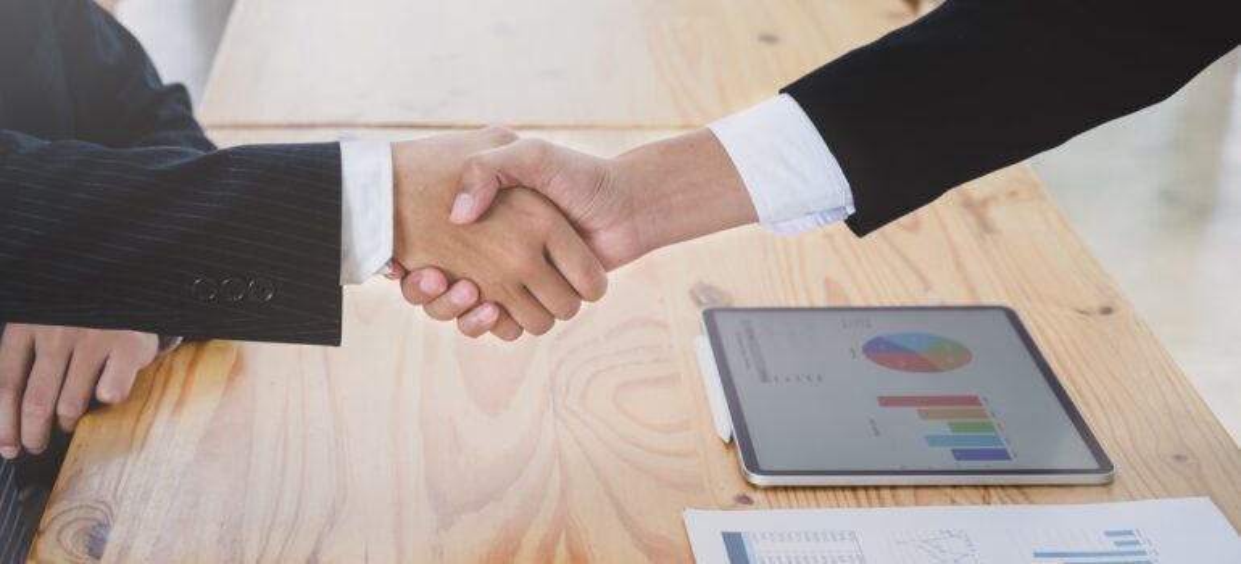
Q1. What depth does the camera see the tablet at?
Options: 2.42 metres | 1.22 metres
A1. 1.22 metres

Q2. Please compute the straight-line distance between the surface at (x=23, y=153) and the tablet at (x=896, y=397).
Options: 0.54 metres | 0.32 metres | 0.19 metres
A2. 0.54 metres

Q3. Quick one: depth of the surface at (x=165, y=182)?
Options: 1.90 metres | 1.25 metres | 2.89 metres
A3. 1.25 metres

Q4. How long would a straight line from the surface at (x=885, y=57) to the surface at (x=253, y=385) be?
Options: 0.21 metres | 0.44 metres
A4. 0.44 metres

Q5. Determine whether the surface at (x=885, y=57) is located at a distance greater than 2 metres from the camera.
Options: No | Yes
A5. No

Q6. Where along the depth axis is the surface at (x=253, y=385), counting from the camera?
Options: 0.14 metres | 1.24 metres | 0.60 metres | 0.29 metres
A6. 1.24 metres

